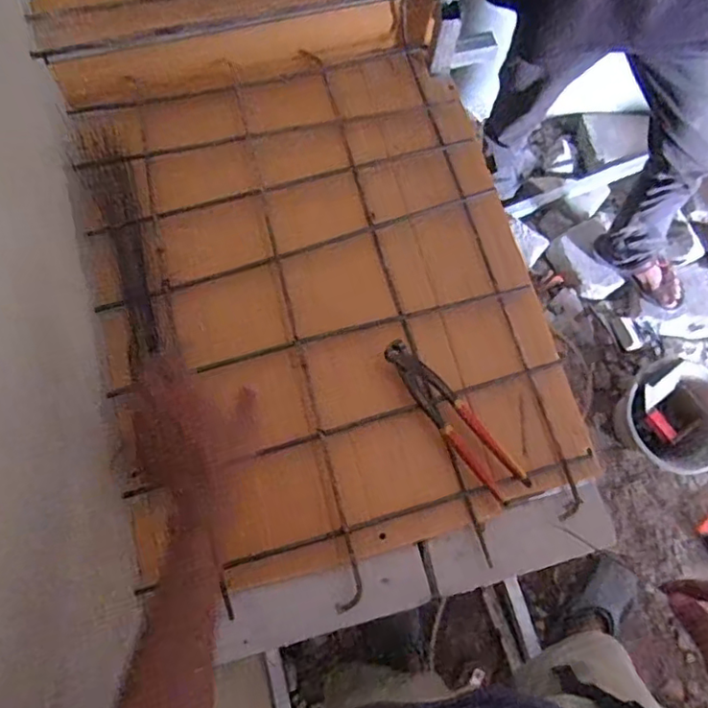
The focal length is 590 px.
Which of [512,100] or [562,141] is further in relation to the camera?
[562,141]

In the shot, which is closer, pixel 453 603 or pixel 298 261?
pixel 298 261

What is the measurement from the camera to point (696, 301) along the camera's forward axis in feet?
5.058

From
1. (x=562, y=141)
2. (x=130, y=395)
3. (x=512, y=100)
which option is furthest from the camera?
(x=562, y=141)

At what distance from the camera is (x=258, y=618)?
2.118 ft

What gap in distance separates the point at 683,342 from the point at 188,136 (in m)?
1.336

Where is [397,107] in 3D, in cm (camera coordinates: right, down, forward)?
(6.2, -35.1, 84.2)

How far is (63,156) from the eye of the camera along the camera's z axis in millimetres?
767

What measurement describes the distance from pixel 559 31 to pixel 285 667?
1.350 meters

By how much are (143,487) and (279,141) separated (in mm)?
487

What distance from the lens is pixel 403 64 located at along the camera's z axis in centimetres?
87.7

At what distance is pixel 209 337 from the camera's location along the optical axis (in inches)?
28.49

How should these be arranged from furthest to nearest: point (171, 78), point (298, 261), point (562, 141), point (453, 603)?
point (562, 141) > point (453, 603) > point (171, 78) > point (298, 261)

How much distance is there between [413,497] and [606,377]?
1035mm

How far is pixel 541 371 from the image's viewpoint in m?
0.719

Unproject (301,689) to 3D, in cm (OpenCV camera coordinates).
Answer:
(-11.4, 72.8, 128.4)

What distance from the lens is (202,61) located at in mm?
833

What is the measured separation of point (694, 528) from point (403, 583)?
3.488 feet

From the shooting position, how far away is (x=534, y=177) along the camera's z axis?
175.7 cm

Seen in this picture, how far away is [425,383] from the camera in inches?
27.20

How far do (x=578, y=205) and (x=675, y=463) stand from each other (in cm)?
75.2

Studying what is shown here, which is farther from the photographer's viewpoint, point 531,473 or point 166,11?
point 166,11

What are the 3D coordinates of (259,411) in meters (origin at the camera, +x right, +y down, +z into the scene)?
(-0.112, 0.068, 0.702)
